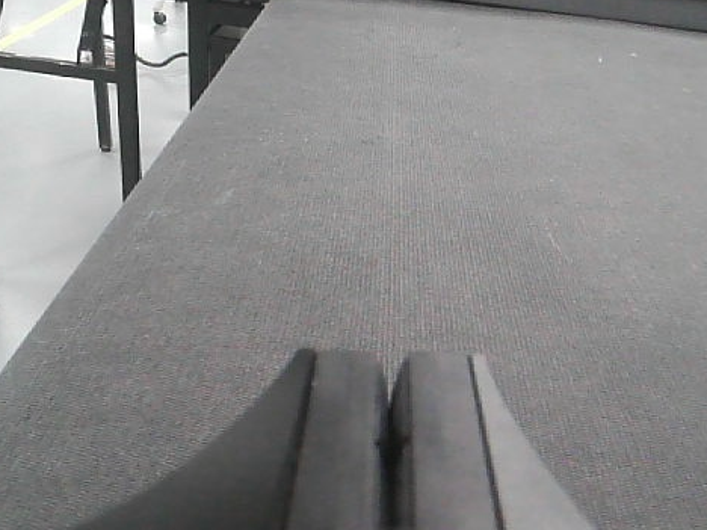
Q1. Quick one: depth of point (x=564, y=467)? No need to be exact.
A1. 27 centimetres.

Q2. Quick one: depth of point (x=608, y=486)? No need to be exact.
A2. 27 centimetres.

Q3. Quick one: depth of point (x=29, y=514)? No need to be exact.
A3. 24 centimetres.

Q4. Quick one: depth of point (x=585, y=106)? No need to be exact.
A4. 66 centimetres.

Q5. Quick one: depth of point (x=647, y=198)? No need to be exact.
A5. 50 centimetres.

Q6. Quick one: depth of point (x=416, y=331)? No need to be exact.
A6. 34 centimetres.

